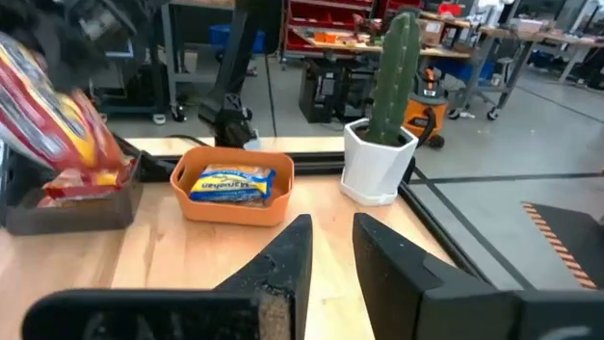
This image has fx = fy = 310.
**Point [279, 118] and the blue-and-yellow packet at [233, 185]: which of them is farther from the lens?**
point [279, 118]

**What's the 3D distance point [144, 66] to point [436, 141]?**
2.64 metres

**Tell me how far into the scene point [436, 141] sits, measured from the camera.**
2.79 metres

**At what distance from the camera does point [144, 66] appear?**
2.65 metres

